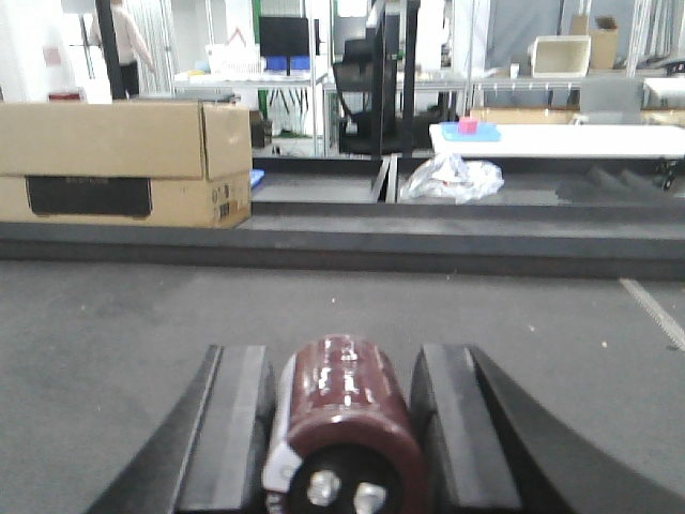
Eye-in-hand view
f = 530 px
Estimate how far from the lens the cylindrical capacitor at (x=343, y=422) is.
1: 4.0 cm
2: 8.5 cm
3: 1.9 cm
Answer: 2
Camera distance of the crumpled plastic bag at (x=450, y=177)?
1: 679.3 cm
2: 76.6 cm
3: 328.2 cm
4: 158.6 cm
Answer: 4
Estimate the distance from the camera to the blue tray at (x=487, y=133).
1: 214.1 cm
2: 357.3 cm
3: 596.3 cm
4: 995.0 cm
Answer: 1
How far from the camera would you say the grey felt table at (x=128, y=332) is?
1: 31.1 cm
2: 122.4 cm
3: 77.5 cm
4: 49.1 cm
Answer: 3
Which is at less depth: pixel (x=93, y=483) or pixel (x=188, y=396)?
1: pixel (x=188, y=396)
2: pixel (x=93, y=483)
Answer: 1
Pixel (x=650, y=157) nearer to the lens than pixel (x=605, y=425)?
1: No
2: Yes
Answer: 1
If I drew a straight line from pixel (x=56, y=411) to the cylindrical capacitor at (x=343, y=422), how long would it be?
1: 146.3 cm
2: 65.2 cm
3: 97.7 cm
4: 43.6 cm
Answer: 2
